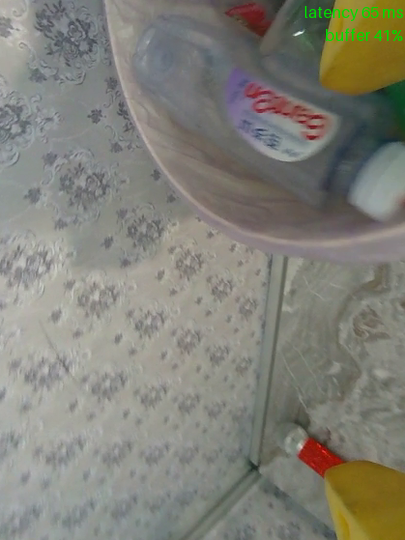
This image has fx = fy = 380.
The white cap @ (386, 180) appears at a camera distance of 15.4 cm.
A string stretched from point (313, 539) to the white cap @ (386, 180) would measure 78.3 cm.
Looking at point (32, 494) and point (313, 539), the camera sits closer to point (32, 494).
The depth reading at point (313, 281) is 54.2 cm.
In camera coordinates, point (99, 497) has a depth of 48.4 cm.
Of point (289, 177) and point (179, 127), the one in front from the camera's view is point (289, 177).
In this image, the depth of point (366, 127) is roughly 15.9 cm.
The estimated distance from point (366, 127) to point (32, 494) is 46.6 cm.
